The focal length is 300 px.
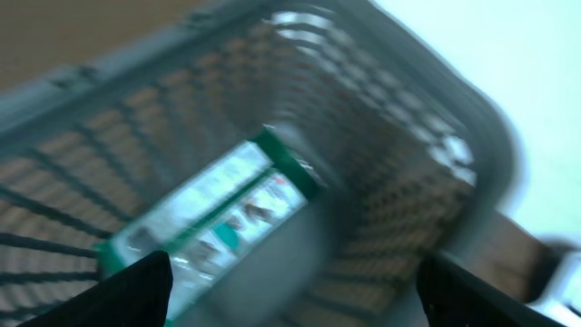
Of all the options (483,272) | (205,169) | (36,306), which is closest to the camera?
(36,306)

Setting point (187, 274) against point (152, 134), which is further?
point (187, 274)

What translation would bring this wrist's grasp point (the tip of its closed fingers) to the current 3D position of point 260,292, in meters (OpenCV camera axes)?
(-0.044, 0.147, 0.317)

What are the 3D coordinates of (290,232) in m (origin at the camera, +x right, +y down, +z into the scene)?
(-0.003, 0.106, 0.451)

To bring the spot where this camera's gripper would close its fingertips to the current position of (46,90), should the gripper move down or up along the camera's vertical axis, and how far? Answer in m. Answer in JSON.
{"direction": "up", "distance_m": 0.087}

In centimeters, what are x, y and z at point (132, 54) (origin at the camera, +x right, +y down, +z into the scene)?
(-12.8, -8.8, 23.4)

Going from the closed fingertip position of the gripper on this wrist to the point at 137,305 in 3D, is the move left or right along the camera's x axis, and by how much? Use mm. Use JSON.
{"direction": "left", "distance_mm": 41}

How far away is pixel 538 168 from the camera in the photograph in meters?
0.456

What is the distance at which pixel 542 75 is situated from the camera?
0.370 m

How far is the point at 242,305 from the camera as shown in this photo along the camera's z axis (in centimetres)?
40.2

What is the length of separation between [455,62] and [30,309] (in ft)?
1.870

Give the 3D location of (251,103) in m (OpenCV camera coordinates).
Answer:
(-0.057, -0.082, 0.401)

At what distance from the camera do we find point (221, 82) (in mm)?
319

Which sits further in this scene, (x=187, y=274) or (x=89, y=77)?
(x=187, y=274)

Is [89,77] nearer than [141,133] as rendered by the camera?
Yes

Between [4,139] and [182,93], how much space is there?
137 mm

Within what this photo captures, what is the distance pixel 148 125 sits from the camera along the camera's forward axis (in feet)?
0.947

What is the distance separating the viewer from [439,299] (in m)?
0.083

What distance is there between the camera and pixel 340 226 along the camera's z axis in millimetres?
469

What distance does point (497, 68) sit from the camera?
39.9 centimetres

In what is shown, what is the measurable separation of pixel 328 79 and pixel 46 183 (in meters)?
0.302

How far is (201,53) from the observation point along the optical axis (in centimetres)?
26.6

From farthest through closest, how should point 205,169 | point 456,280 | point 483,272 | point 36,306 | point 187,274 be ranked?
point 483,272
point 205,169
point 187,274
point 36,306
point 456,280

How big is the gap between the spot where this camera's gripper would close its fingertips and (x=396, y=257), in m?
0.198

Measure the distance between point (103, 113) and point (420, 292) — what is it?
25.8 cm

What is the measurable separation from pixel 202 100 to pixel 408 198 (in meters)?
0.261

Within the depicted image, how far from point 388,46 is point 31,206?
0.361 m
